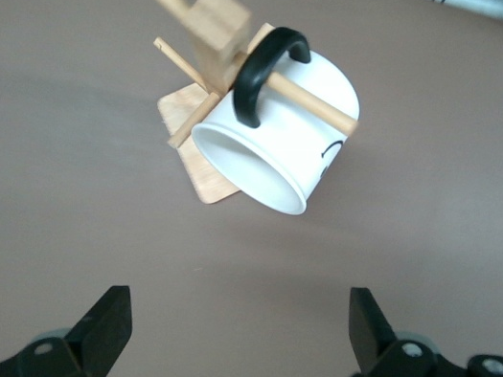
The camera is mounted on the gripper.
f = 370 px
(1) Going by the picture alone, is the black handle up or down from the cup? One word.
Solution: up
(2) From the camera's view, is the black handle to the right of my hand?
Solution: Yes
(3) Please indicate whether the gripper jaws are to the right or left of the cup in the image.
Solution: left
